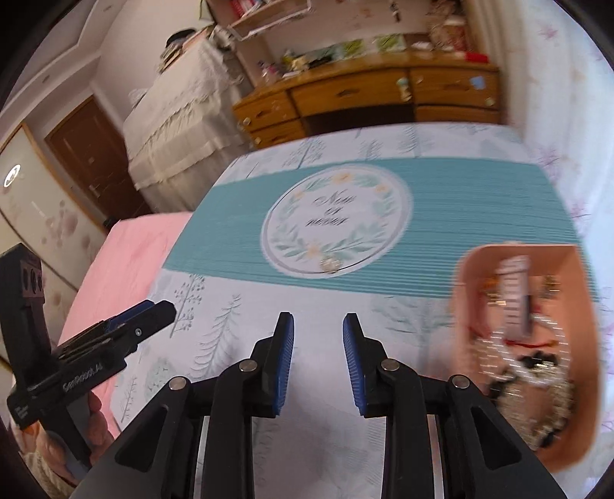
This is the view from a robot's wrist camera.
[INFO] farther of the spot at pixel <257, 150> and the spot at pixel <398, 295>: The spot at pixel <257, 150>
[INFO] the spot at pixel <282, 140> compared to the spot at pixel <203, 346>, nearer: The spot at pixel <203, 346>
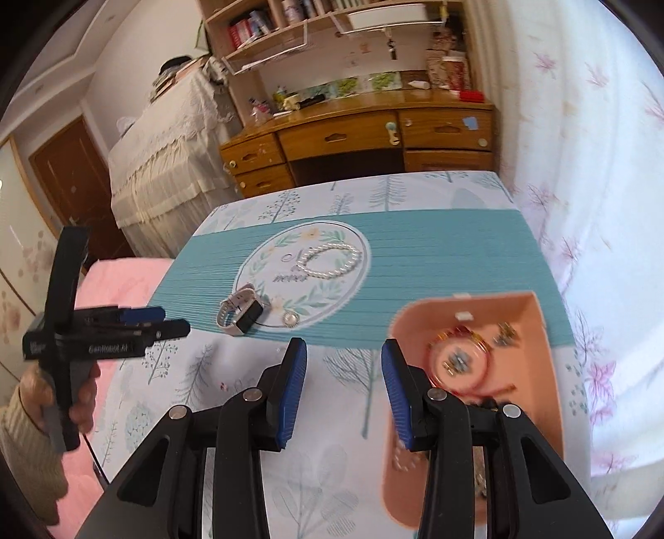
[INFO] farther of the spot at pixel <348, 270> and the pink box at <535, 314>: The spot at pixel <348, 270>
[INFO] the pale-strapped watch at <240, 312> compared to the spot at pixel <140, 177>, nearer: The pale-strapped watch at <240, 312>
